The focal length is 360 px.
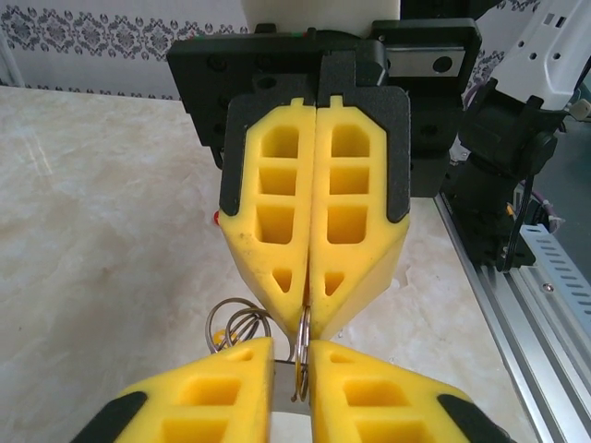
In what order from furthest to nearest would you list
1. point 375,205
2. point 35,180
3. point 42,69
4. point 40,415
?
1. point 42,69
2. point 35,180
3. point 40,415
4. point 375,205

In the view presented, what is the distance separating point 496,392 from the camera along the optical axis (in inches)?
11.21

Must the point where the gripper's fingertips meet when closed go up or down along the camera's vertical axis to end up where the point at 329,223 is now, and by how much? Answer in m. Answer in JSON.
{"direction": "up", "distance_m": 0.034}

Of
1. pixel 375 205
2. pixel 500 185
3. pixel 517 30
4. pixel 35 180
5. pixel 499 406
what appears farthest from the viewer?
pixel 517 30

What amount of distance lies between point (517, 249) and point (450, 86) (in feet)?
1.119

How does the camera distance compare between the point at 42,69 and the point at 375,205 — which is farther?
the point at 42,69

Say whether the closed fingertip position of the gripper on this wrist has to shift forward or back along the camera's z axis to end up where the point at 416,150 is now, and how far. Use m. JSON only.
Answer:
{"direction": "forward", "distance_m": 0.051}

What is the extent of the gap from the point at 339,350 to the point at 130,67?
73.0 cm

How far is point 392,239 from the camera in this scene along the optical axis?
0.302ft

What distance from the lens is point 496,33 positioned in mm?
604

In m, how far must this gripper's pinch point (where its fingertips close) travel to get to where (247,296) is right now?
0.246

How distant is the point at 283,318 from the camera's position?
0.091m

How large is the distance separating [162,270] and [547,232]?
0.449m

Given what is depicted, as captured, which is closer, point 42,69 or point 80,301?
point 80,301

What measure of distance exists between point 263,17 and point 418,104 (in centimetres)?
6.3

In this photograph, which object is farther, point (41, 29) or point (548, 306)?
point (41, 29)

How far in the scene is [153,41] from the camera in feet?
2.080

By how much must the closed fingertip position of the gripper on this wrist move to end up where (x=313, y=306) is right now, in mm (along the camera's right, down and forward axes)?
(5, -14, -3)

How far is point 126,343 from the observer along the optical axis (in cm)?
29.1

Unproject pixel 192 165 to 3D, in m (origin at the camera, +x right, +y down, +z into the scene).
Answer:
(-0.129, -0.078, 0.484)

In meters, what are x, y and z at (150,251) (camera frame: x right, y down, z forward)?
(-0.140, 0.027, 0.366)

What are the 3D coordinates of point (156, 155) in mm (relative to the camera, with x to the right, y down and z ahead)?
(-181, -94, 494)

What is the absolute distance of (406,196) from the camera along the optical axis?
94mm

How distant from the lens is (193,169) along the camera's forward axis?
1.564 feet

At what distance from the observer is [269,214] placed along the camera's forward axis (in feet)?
0.327

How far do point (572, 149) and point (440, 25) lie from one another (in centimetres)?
64.4

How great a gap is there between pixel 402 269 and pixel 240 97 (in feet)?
1.012
